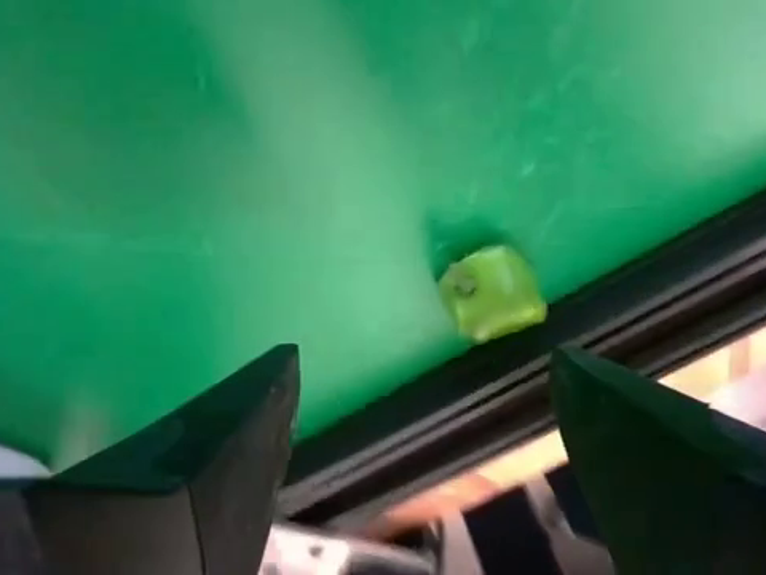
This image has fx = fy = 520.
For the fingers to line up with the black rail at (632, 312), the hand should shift 8.2 centimeters right.
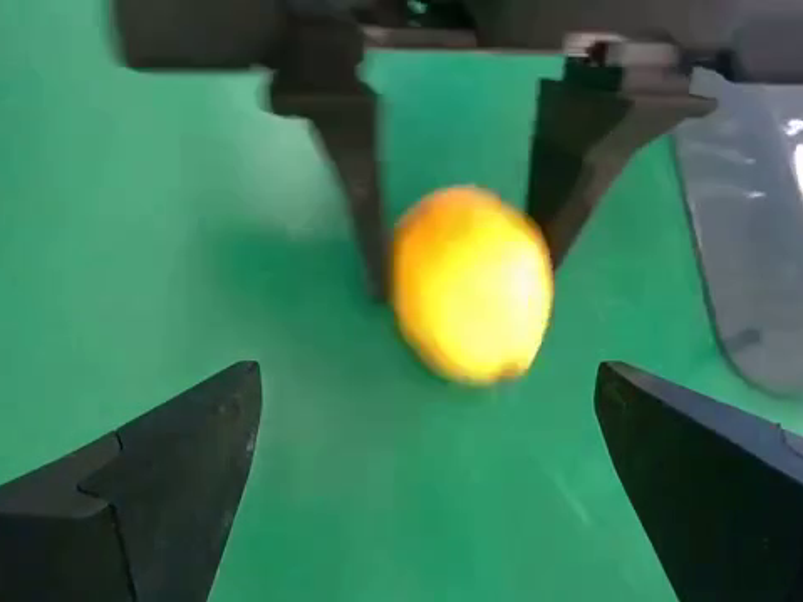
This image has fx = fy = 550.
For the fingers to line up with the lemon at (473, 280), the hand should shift 1.2 centimeters right.
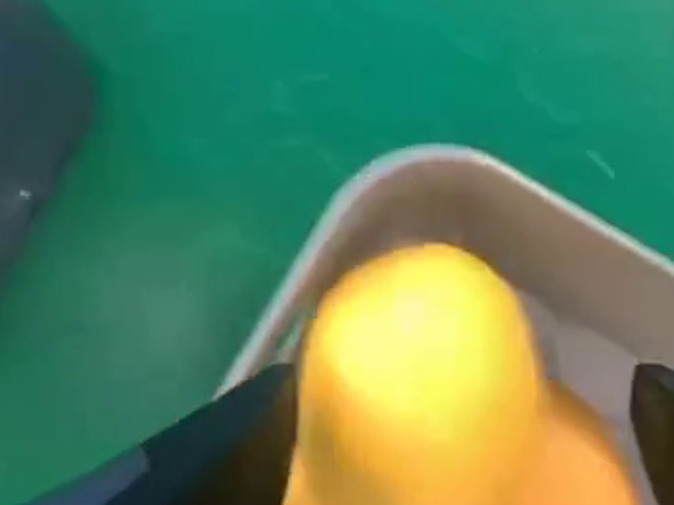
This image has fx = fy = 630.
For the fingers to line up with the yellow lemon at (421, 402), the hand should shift 1.1 centimeters left.
